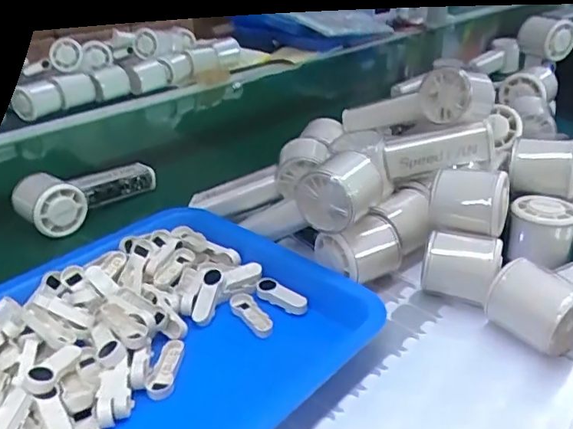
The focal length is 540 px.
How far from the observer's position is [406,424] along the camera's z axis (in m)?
0.362

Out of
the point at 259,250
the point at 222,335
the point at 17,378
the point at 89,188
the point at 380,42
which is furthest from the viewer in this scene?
the point at 380,42

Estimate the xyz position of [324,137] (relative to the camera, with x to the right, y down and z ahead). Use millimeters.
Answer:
(40, -82, 578)

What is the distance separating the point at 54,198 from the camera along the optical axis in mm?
559

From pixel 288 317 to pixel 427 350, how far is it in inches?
4.44

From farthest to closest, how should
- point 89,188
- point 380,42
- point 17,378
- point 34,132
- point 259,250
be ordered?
point 380,42
point 34,132
point 89,188
point 259,250
point 17,378

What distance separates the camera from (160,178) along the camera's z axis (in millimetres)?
668

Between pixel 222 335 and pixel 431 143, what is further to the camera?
pixel 431 143

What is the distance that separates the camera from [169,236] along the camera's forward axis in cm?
51.3

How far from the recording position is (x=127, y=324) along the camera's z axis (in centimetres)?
40.9

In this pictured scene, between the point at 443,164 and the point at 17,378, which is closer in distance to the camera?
the point at 17,378

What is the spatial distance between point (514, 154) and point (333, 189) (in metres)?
0.217

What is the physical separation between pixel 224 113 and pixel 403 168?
0.671 m

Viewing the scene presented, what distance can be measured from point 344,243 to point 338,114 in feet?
0.699

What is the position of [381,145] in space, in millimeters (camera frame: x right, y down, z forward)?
(91, -66, 518)

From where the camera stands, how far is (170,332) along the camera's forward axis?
42.5 centimetres

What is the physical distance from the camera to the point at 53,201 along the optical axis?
559 millimetres

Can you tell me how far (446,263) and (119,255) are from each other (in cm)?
28.5

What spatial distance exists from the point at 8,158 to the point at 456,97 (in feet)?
2.234

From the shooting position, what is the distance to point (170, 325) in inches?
16.73

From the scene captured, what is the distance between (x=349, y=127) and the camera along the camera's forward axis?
60.3cm

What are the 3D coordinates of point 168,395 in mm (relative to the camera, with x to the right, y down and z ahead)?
(-83, 127, 381)

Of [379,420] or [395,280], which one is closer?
[379,420]
